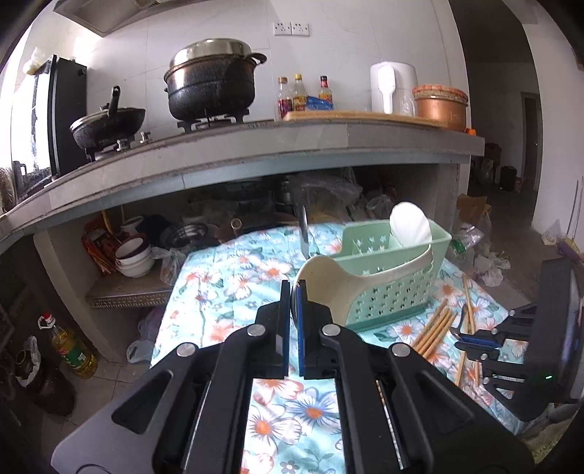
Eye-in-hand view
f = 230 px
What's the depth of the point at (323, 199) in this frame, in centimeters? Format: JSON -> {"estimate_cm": 69.7}
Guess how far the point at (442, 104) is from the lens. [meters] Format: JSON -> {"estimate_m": 0.518}
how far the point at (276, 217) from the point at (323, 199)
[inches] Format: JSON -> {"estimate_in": 7.2}
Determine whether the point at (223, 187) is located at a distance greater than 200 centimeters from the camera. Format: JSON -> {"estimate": false}
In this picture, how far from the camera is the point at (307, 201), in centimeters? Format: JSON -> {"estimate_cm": 72.6}
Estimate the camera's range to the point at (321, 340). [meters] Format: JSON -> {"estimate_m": 0.076}
